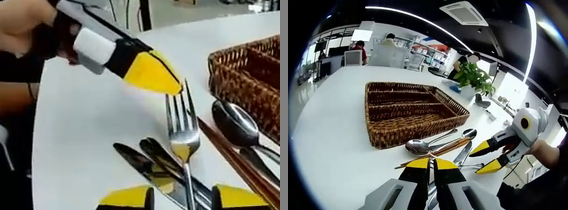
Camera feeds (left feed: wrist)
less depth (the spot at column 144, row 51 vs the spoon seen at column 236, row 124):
the spot at column 144, row 51
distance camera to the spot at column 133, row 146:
22 cm
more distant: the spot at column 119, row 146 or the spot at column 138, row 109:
the spot at column 138, row 109
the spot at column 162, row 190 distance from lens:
17 cm
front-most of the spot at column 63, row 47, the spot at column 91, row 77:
the spot at column 63, row 47
